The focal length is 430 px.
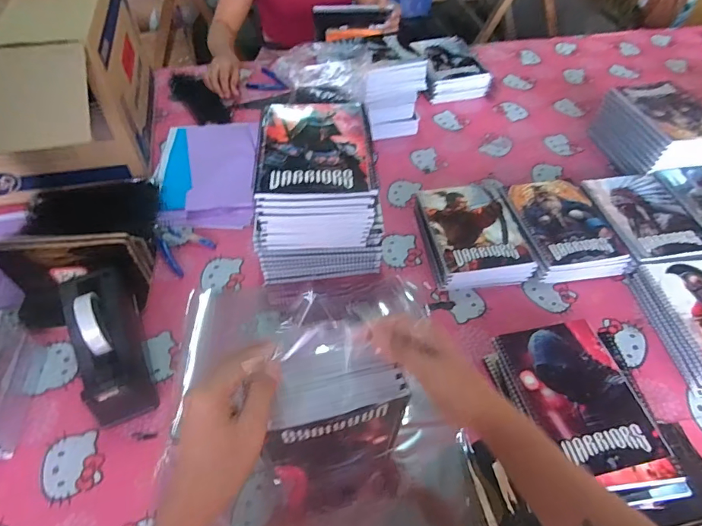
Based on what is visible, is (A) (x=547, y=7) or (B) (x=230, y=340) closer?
(B) (x=230, y=340)

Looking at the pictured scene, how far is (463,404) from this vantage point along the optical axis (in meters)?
0.39

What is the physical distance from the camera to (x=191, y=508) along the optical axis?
31.8cm

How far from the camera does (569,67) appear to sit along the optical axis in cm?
124.3

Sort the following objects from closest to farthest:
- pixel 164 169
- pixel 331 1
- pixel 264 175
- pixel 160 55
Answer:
pixel 264 175 → pixel 164 169 → pixel 331 1 → pixel 160 55

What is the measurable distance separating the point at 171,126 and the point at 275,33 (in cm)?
53.8

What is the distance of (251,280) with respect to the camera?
2.489 ft

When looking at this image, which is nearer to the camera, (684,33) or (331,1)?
(331,1)

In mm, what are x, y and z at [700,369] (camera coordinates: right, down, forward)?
(512, 156, 632)

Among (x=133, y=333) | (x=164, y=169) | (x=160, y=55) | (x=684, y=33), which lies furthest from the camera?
(x=160, y=55)

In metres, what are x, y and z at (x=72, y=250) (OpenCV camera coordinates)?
(-0.419, -0.019, 0.651)

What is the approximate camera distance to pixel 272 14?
4.275 ft

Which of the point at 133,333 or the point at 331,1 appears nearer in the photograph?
the point at 133,333

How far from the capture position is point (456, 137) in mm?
1040

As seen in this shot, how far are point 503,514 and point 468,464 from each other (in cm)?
6.8

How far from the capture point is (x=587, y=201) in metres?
0.82

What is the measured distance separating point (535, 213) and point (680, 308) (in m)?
0.27

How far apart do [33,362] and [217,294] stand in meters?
0.27

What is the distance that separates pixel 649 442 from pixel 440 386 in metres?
0.34

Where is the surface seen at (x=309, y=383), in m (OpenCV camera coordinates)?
(-0.039, 0.113, 0.406)

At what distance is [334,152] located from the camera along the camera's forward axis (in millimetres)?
603

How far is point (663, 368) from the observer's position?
0.67 metres

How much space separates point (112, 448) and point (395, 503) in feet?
1.25
